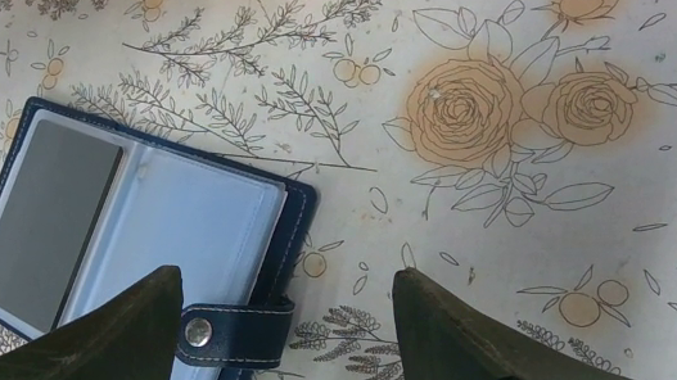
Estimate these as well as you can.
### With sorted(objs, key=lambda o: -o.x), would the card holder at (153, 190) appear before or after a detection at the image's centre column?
After

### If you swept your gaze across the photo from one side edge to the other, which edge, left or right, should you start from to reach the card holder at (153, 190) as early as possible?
Left

